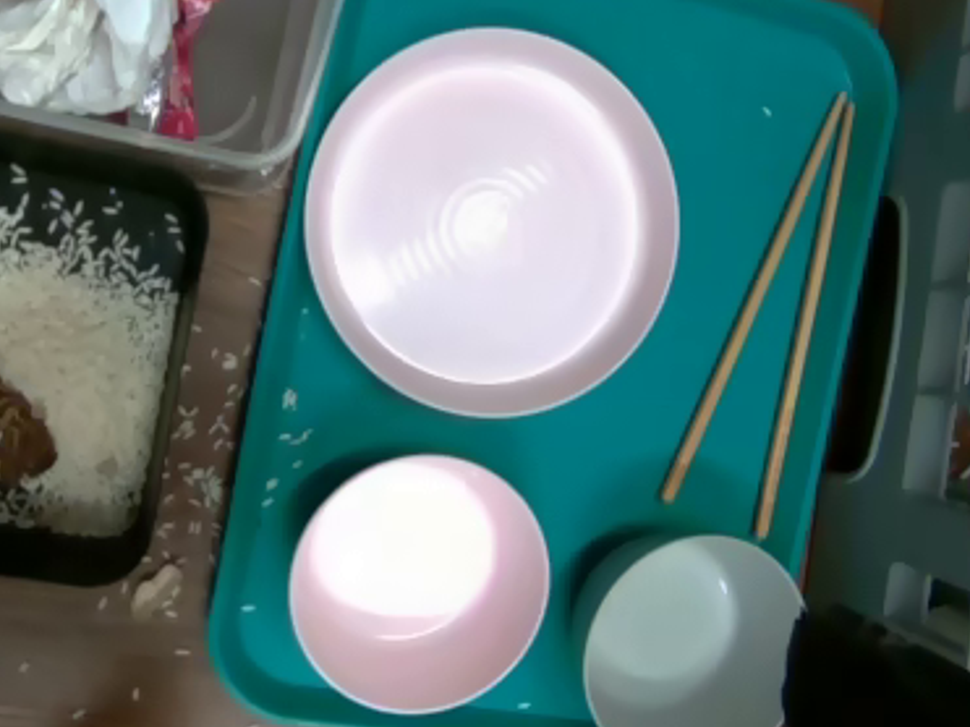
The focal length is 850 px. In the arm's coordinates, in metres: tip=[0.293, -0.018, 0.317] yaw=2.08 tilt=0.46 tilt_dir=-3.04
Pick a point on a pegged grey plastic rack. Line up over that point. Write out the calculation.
Pegged grey plastic rack: at (947, 511)
Going straight down, the gripper lands at: (254, 381)
Error right in the image ~ 0.318 m
Error up in the image ~ -0.058 m
Image right, in the arm's axes = (cos(yaw), sin(yaw)) = (cos(2.08), sin(2.08)) = (-0.487, 0.873)
Image up, in the arm's axes = (-sin(yaw), cos(yaw)) = (-0.873, -0.487)
Move = error right * image right + error up * image up = 0.318 * (-0.487, 0.873) + (-0.058) * (-0.873, -0.487) = (-0.104, 0.306) m
New position = tip + move = (0.293, -0.018) + (-0.104, 0.306) = (0.189, 0.288) m
Distance to move = sqrt((-0.104)**2 + 0.306**2) = 0.323 m
Lined up before the move (within 0.02 m)? 0.323 >= 0.02, so no
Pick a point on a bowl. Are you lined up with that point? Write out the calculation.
Bowl: at (419, 576)
Going straight down, the gripper lands at: (254, 381)
Error right in the image ~ 0.082 m
Error up in the image ~ -0.100 m
Image right, in the arm's axes = (cos(yaw), sin(yaw)) = (cos(2.08), sin(2.08)) = (-0.487, 0.873)
Image up, in the arm's axes = (-sin(yaw), cos(yaw)) = (-0.873, -0.487)
Move = error right * image right + error up * image up = 0.082 * (-0.487, 0.873) + (-0.100) * (-0.873, -0.487) = (0.047, 0.120) m
New position = tip + move = (0.293, -0.018) + (0.047, 0.120) = (0.340, 0.102) m
Distance to move = sqrt(0.047**2 + 0.120**2) = 0.129 m
Lined up (within 0.02 m)? 0.129 >= 0.02, so no
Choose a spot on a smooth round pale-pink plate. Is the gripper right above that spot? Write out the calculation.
Smooth round pale-pink plate: at (490, 192)
Going straight down, the gripper lands at: (254, 381)
Error right in the image ~ 0.115 m
Error up in the image ~ 0.093 m
Image right, in the arm's axes = (cos(yaw), sin(yaw)) = (cos(2.08), sin(2.08)) = (-0.487, 0.873)
Image up, in the arm's axes = (-sin(yaw), cos(yaw)) = (-0.873, -0.487)
Move = error right * image right + error up * image up = 0.115 * (-0.487, 0.873) + 0.093 * (-0.873, -0.487) = (-0.137, 0.055) m
New position = tip + move = (0.293, -0.018) + (-0.137, 0.055) = (0.156, 0.037) m
Distance to move = sqrt((-0.137)**2 + 0.055**2) = 0.148 m
Lined up (within 0.02 m)? 0.148 >= 0.02, so no
